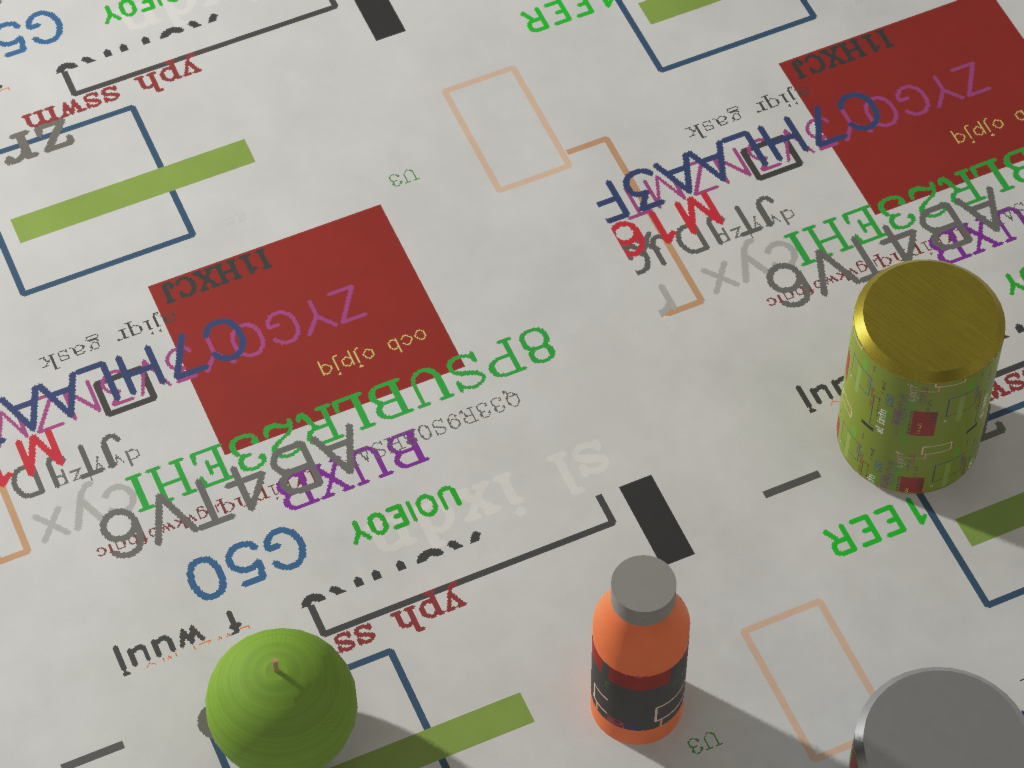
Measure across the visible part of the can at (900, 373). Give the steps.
Actual span ≈ 7.2 cm
Edges: (846, 364), (992, 388)
Span in the image = √((992 - 846)² + (388 - 364)²) = 148 px
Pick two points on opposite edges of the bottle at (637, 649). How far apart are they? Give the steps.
Actual span ≈ 4.4 cm
Edges: (592, 648), (687, 651)
Span in the image = √((687 - 592)² + (651 - 648)²) = 95 px
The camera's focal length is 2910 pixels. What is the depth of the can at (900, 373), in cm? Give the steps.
Depth = focal length × actual span / span in the image = 2910 × 7.2 / 148 = 141.6 cm
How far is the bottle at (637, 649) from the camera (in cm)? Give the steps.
Depth = focal length × actual span / span in the image = 2910 × 4.4 / 95 = 134.8 cm
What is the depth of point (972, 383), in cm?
141.6
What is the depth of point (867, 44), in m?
1.662
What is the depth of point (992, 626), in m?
1.452
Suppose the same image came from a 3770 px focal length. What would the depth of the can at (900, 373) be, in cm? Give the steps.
Depth = focal length × actual span / span in the image = 3770 × 7.2 / 148 = 183.4 cm
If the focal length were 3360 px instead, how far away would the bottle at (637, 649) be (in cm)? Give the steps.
Depth = focal length × actual span / span in the image = 3360 × 4.4 / 95 = 155.6 cm
